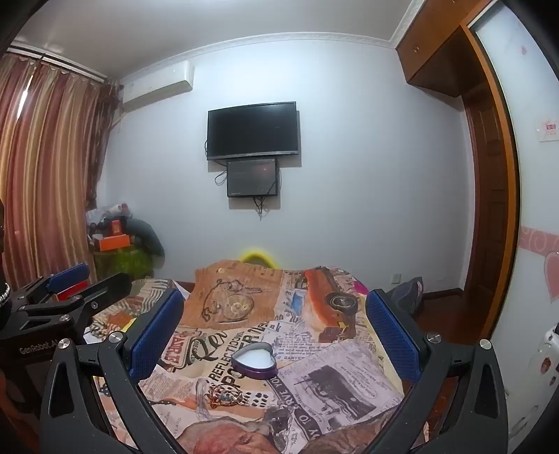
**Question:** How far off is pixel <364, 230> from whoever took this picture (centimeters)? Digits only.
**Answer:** 162.3

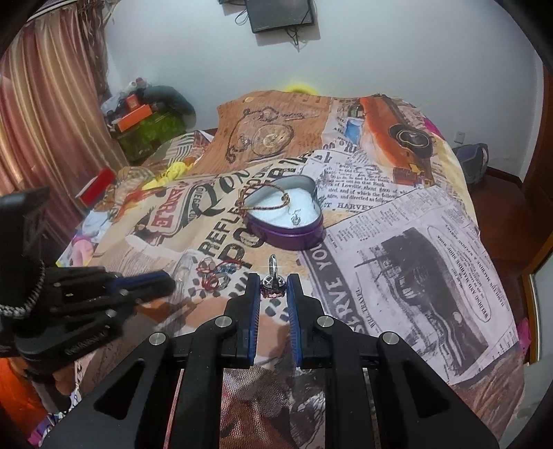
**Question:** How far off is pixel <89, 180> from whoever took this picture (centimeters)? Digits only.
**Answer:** 132.7

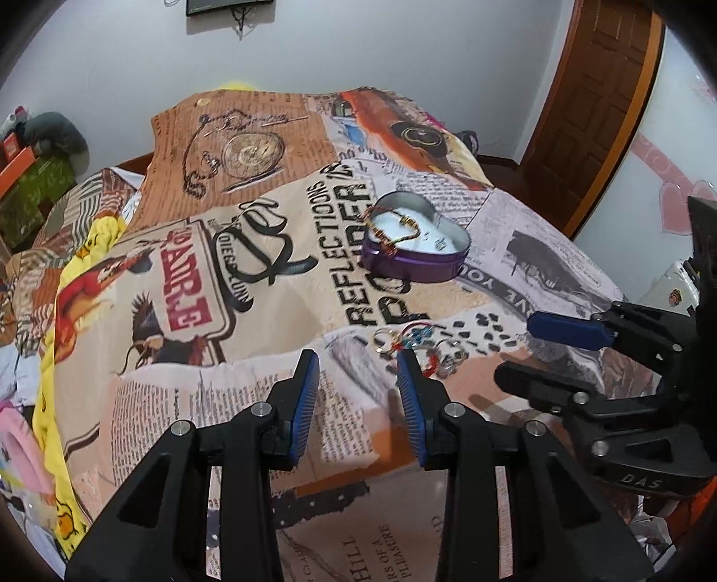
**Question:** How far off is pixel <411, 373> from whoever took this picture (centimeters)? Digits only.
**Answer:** 10.2

